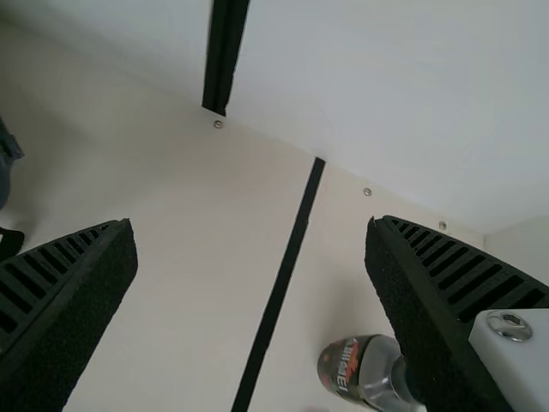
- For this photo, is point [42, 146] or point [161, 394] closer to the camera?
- point [161, 394]
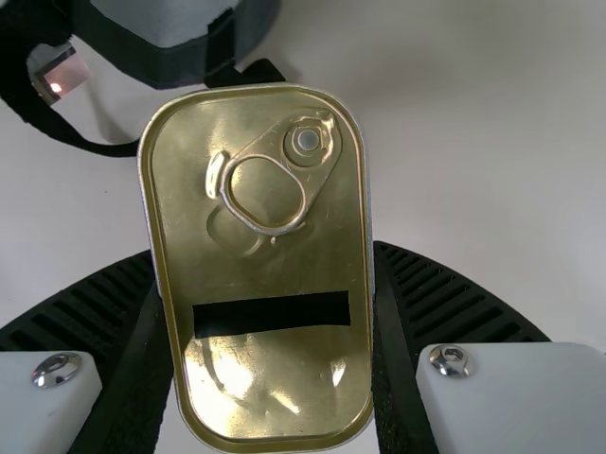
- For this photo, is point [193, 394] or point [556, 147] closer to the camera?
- point [193, 394]
